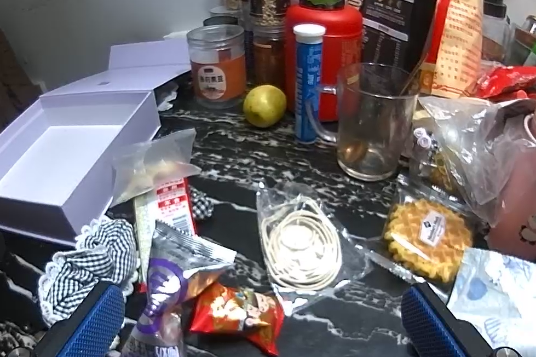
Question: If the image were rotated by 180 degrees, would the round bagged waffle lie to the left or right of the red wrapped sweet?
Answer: left

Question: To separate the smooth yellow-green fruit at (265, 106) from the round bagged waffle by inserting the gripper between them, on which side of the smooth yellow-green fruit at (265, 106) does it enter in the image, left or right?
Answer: right

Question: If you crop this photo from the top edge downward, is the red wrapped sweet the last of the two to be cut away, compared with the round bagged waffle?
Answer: yes

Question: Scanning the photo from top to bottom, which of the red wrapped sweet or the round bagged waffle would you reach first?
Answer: the round bagged waffle

